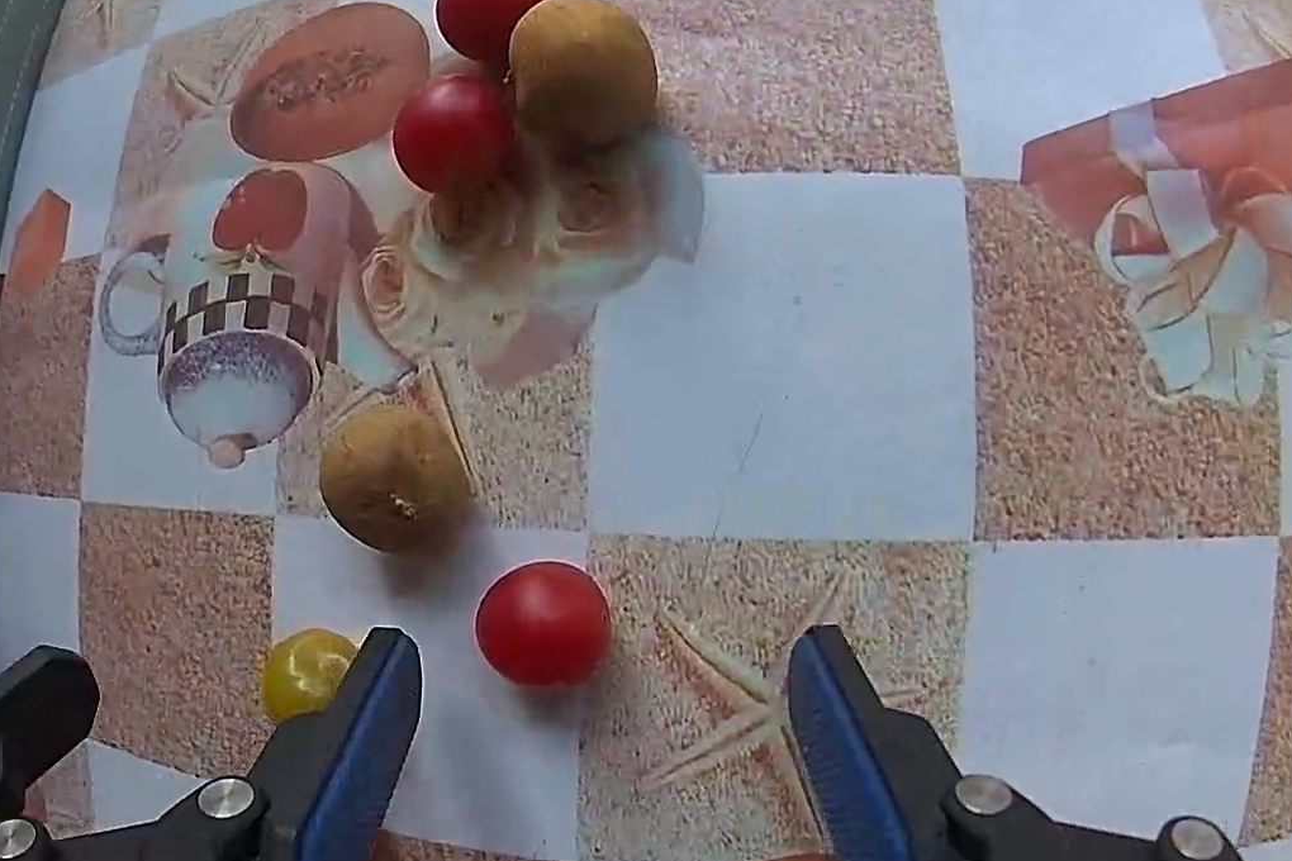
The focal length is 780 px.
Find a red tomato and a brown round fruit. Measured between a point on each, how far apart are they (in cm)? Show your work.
Red tomato: at (540, 626), depth: about 11.9 cm
Brown round fruit: at (582, 60), depth: about 11.7 cm
Gap in the image plane: about 9.2 cm
Depth gap = 11.9 - 11.7 = 0.2 cm
Total distance = sqrt(gap in the image plane^2 + depth gap^2) = sqrt(9.2^2 + 0.2^2) = 9.2 cm
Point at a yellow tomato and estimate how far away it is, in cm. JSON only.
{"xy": [307, 666], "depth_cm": 12.7}
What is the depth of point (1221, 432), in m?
0.11
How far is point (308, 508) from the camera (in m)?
0.15
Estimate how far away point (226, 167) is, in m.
0.16
